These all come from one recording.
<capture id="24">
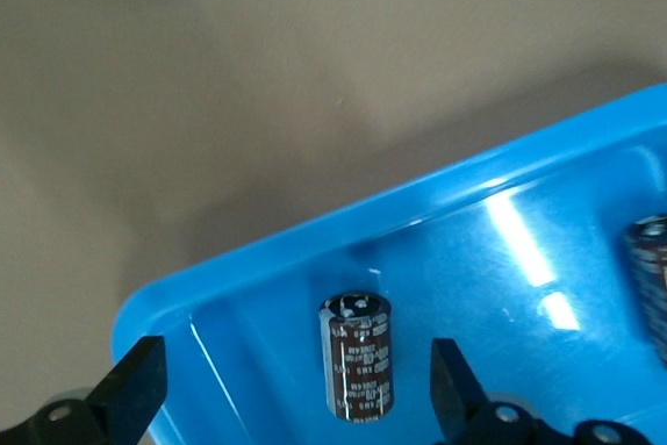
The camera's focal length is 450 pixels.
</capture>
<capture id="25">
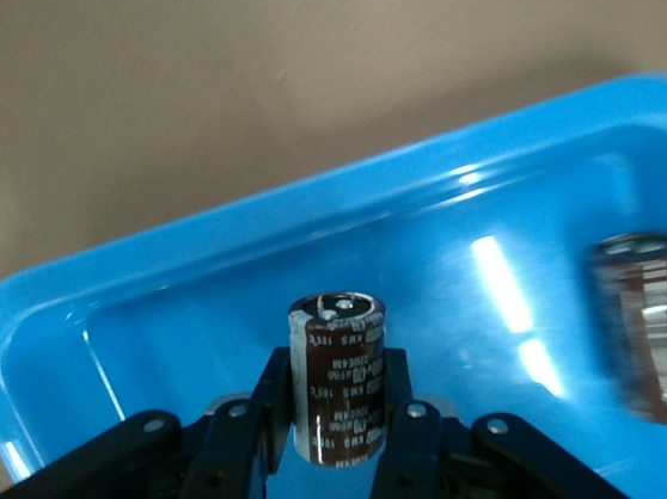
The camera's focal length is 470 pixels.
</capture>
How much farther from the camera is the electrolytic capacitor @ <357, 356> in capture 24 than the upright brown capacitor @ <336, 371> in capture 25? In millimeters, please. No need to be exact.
46 millimetres.
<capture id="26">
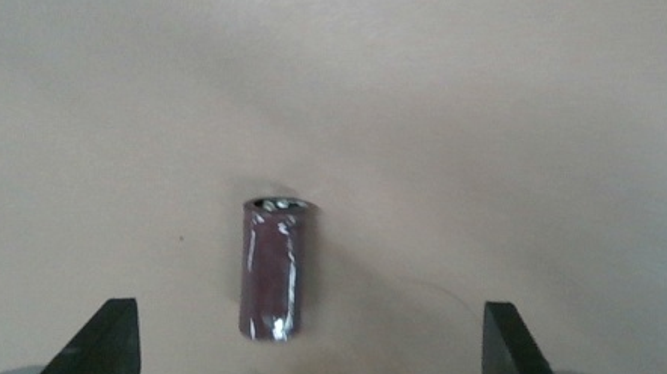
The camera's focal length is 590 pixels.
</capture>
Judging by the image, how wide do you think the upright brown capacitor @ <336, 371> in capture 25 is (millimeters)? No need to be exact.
28 millimetres.
